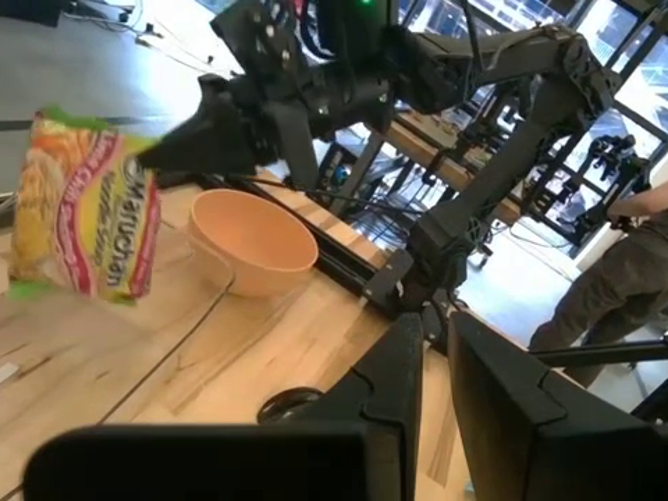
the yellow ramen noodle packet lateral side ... left
